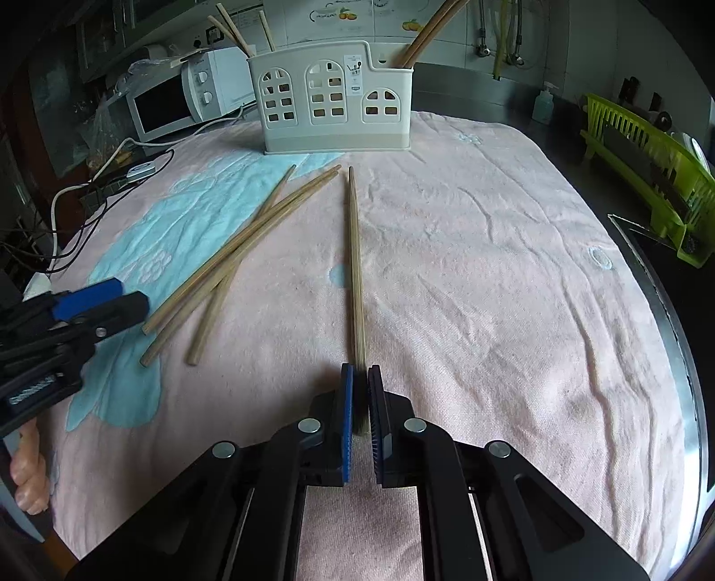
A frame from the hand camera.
Operator: The white microwave seen at (179, 98) further away than pixel (439, 136)?
[1] Yes
[2] No
Robot: [1] Yes
Operator: How much is the distance from the soap bottle seen at (543, 105) to the white house-shaped plastic holder seen at (335, 98)?
[1] 45.9 cm
[2] 83.2 cm
Robot: [2] 83.2 cm
Operator: Distance, the white microwave seen at (179, 98) to the pink towel seen at (492, 268)?
[1] 100.2 cm
[2] 64.9 cm
Robot: [1] 100.2 cm
Operator: Is the soap bottle seen at (543, 105) further back in the scene than the white house-shaped plastic holder seen at (335, 98)?
[1] Yes
[2] No
Robot: [1] Yes
Operator: Camera distance of the pink towel seen at (492, 268)?
[1] 17.0 cm
[2] 8.3 cm
Robot: [1] 17.0 cm
